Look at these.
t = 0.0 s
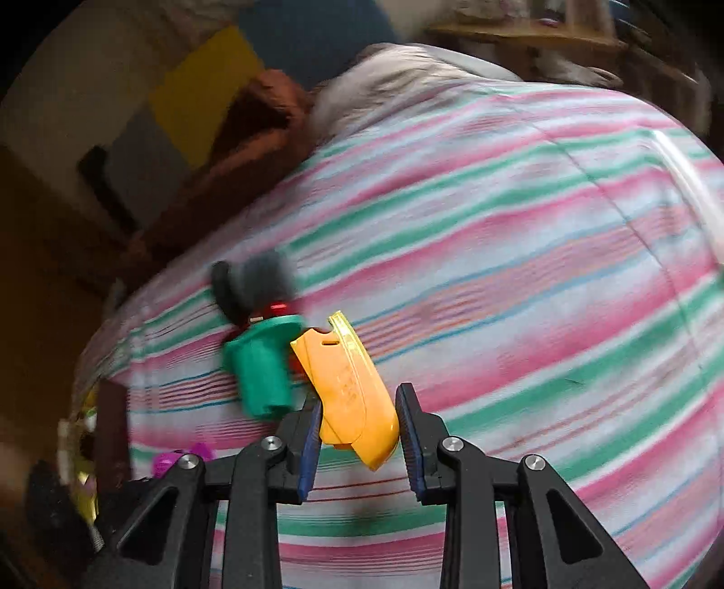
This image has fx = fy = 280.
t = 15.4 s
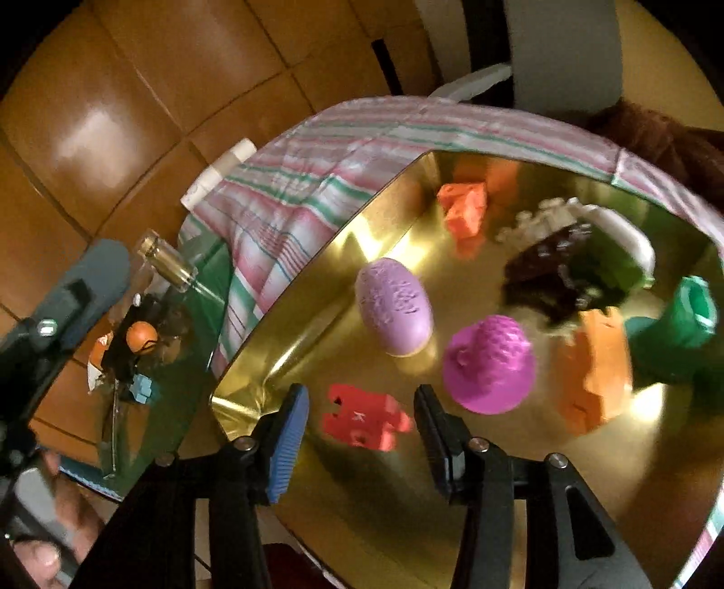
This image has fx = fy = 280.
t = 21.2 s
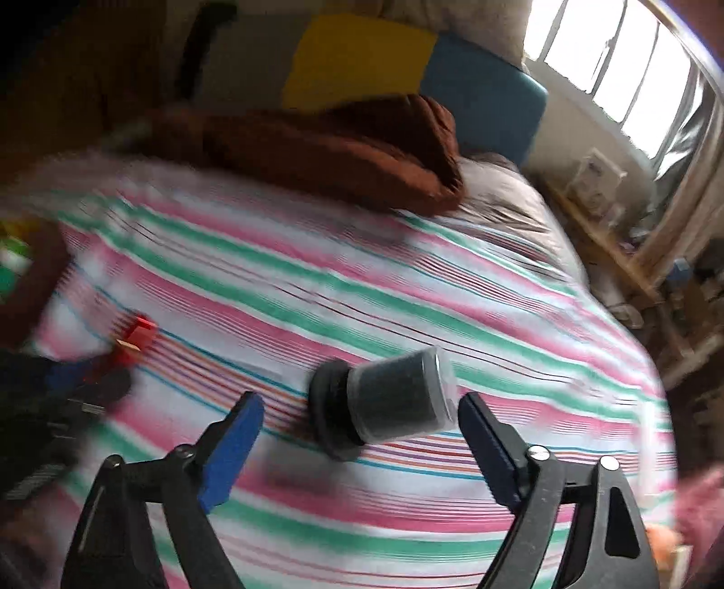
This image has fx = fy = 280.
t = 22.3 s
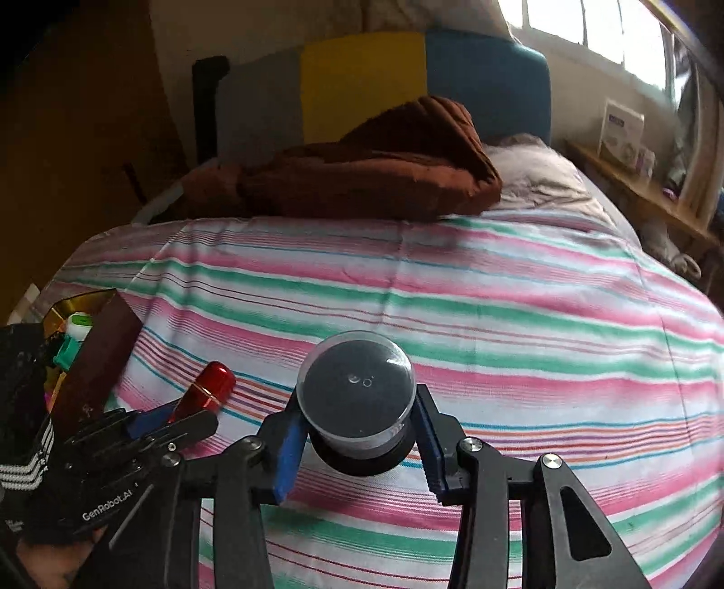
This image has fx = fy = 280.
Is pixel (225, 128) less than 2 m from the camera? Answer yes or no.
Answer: yes
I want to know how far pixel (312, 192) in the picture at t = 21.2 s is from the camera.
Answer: The camera is 0.29 m from pixel (312, 192) in the picture at t = 21.2 s.
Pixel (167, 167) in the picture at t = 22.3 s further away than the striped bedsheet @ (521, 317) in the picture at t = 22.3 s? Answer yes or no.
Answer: yes
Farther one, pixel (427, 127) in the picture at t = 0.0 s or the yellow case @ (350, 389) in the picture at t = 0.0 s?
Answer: Pixel (427, 127) in the picture at t = 0.0 s is further.
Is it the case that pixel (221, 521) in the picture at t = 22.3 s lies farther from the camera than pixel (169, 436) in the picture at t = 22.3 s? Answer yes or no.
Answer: no
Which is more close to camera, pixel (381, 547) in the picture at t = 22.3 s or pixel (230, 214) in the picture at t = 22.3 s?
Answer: Pixel (381, 547) in the picture at t = 22.3 s is closer.
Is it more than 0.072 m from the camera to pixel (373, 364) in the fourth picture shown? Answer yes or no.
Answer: yes
